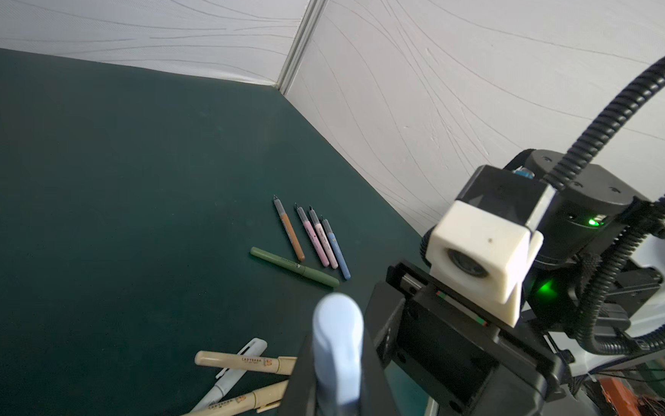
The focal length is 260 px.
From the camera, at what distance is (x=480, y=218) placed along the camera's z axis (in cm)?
10.3

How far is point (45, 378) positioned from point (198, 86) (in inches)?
20.22

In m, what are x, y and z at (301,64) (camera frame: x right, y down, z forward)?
(-0.094, -0.411, 0.768)

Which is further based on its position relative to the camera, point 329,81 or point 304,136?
point 329,81

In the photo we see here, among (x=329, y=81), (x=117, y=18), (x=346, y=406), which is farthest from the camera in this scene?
(x=329, y=81)

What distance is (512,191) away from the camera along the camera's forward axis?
0.350 ft

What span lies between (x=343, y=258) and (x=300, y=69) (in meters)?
0.600

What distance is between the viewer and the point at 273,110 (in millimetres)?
658

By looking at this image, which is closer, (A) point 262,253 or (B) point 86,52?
(A) point 262,253

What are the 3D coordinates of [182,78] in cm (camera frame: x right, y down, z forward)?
(-31.8, -25.8, 53.4)

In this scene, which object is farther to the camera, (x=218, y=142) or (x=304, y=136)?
(x=304, y=136)

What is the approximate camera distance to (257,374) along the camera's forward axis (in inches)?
10.38

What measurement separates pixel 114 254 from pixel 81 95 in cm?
26.5

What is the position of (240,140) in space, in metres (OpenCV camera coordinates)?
(-0.182, -0.126, 0.504)

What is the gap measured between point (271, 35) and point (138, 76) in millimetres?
345

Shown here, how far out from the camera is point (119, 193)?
306 millimetres

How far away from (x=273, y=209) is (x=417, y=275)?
0.993ft

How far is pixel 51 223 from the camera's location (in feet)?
0.822

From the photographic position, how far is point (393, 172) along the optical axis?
0.698 metres

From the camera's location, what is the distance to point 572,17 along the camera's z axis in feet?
1.496

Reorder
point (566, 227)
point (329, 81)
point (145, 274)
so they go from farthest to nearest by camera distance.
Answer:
1. point (329, 81)
2. point (145, 274)
3. point (566, 227)

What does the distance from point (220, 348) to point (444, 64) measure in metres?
0.653

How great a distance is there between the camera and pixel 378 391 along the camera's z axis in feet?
0.215
